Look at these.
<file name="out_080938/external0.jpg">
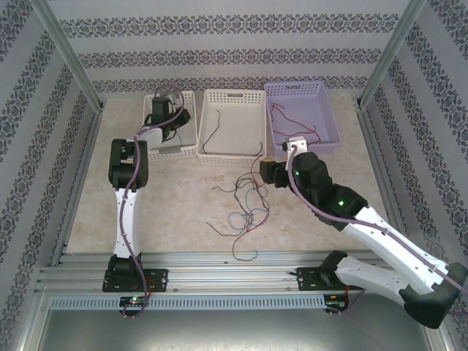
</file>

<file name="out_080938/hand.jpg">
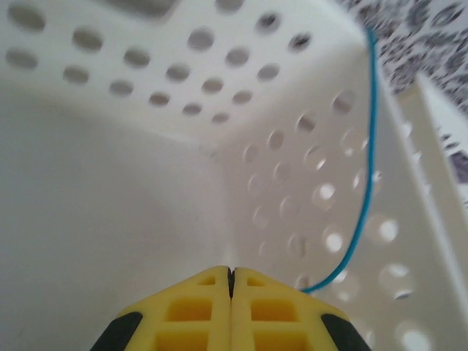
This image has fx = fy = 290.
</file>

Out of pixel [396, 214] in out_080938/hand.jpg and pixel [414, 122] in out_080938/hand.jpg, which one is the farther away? Pixel [414, 122] in out_080938/hand.jpg.
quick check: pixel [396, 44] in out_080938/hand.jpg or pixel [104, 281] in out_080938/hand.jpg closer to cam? Pixel [104, 281] in out_080938/hand.jpg.
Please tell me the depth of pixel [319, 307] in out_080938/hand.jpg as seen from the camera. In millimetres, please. 67 millimetres.
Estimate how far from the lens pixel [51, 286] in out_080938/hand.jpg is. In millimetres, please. 82 millimetres.
